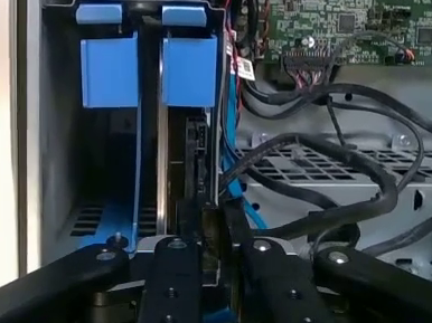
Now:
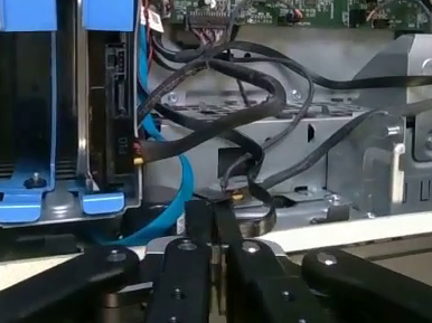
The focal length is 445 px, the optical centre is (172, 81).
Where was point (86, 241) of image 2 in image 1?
hidden
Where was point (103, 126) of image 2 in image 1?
[182, 201]
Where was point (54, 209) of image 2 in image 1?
hidden
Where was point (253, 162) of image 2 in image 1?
[347, 231]
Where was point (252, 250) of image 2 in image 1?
on the gripper
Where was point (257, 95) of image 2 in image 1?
[359, 140]
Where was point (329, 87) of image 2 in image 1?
out of view
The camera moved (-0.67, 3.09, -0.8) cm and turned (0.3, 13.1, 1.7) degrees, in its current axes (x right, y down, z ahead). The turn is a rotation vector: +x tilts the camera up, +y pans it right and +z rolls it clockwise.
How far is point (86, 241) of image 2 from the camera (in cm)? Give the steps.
Same point in image 1: hidden, so can't triangulate
Depth by eye ≈ 17.4 cm
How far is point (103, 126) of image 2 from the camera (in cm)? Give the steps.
Same point in image 1: (182, 201)
Lens distortion: small
Without the rotation = (182, 201) rotated by (-0.3, -13.1, -1.7) degrees = (83, 207)
Shift in y = 207 − 126 = 81 px
Pixels from centre = 207 − 81 = 126 px
Depth = (focal length × move down − pixels from centre × move ahead) / shift = (445 × 3.09 − 126 × (-0.8)) / 81 = (1375.05 − (-100.8)) / 81 = 1475.85 / 81 = 18.2 cm
